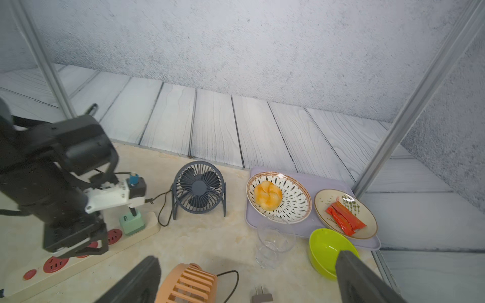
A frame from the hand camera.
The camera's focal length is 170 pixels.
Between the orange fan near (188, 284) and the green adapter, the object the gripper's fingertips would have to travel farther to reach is the green adapter.
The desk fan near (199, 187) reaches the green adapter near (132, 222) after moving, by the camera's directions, 13 centimeters to the left, 6 centimeters down and 7 centimeters back.
